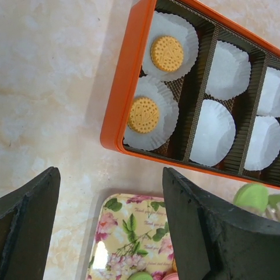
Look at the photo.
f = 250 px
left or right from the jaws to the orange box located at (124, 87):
right
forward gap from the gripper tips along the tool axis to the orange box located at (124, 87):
0.157 m
